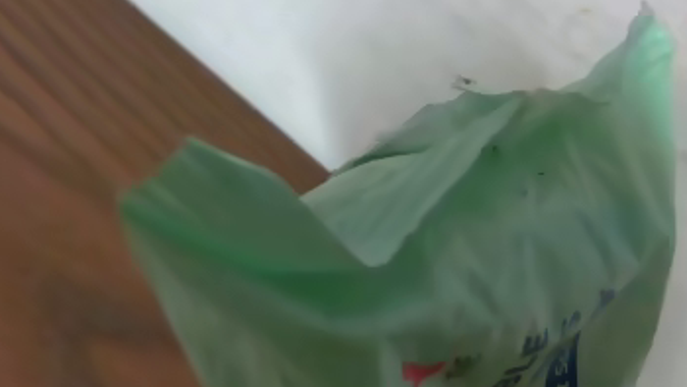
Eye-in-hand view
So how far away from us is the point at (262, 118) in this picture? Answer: 0.252 m.
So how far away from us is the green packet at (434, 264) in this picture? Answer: 0.080 m.
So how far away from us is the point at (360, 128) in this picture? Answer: 0.229 m.
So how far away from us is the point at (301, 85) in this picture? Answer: 0.231 m.
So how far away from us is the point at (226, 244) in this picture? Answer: 0.073 m.
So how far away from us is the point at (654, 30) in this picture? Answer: 0.150 m.
